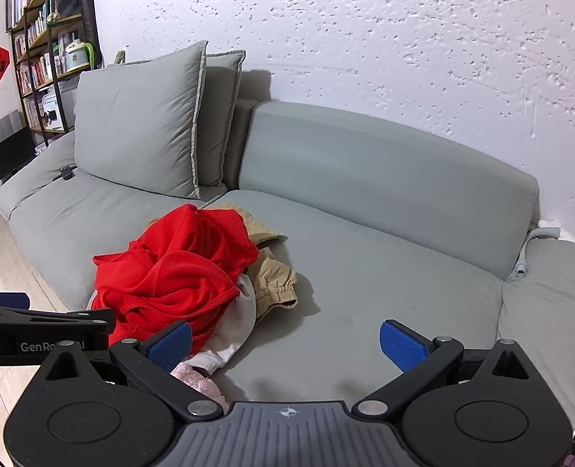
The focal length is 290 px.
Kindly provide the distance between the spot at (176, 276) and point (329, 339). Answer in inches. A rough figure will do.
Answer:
Roughly 10 inches in a straight line.
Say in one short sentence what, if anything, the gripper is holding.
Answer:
The gripper isn't holding anything.
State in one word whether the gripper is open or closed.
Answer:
Open
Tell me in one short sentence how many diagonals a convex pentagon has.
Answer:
A convex pentagon has five diagonals.
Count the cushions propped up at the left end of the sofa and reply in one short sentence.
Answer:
There are two propped-up cushions.
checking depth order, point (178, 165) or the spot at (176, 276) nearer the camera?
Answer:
the spot at (176, 276)
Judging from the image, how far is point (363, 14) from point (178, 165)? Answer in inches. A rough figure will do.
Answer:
The distance is about 28 inches.
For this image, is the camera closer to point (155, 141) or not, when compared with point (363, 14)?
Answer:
nope
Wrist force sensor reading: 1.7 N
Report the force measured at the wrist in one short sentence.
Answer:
The wrist force sensor reads 1.7 N.
